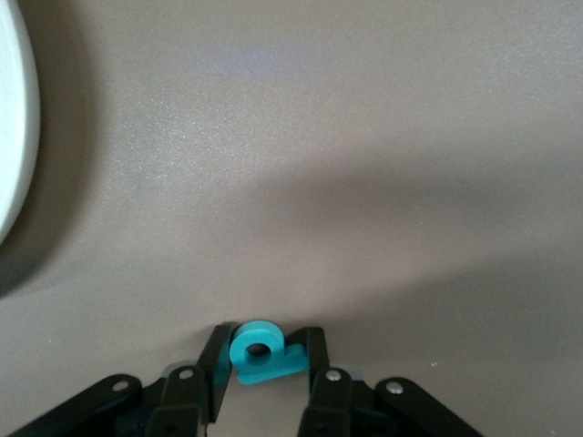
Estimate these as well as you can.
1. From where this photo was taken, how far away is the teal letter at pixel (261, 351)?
approx. 15.4 centimeters
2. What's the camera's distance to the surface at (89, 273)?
approx. 15.7 centimeters
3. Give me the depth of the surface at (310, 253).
approx. 15.0 centimeters
